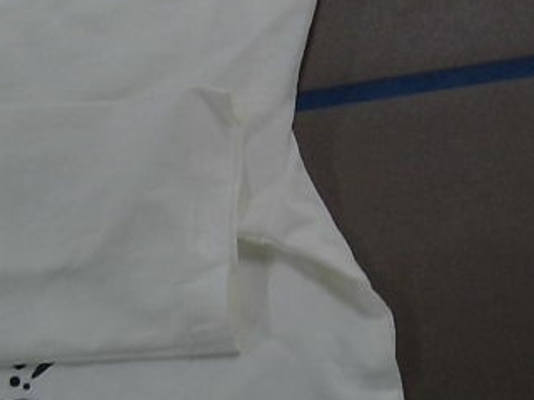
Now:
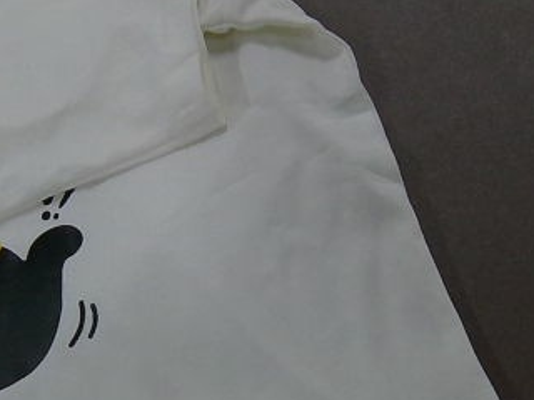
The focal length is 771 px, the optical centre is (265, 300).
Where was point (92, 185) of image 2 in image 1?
[75, 365]
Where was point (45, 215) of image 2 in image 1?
[14, 381]
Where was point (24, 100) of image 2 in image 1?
[15, 236]
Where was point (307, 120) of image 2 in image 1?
[329, 380]
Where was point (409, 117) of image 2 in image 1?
out of view
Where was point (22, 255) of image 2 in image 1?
out of view
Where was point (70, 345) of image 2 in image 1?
out of view
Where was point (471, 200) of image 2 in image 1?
out of view
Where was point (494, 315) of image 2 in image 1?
out of view
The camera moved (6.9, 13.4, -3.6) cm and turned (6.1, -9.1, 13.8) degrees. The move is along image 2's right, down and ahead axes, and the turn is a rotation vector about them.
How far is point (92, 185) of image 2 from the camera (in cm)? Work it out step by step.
In image 1: (75, 365)
Lens distortion: small
Corrected for the turn = (75, 365) rotated by (-6.1, 9.1, -13.8) degrees = (228, 474)
Shift in y = 474 - 185 = 289 px
Pixels from centre = 474 - 300 = 174 px
Depth = (focal length * move down - pixels from centre * move ahead) / shift = (771 * 13.4 - 174 * (-3.6)) / 289 = (10331.4 - (-626.4)) / 289 = 10957.8 / 289 = 37.9 cm
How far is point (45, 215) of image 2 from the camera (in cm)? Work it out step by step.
In image 1: (14, 381)
Lens distortion: small
Corrected for the turn = (14, 381) rotated by (-6.1, 9.1, -13.8) degrees = (175, 503)
Shift in y = 503 - 215 = 288 px
Pixels from centre = 503 - 300 = 203 px
Depth = (focal length * move down - pixels from centre * move ahead) / shift = (771 * 13.4 - 203 * (-3.6)) / 288 = (10331.4 - (-730.8)) / 288 = 11062.2 / 288 = 38.4 cm
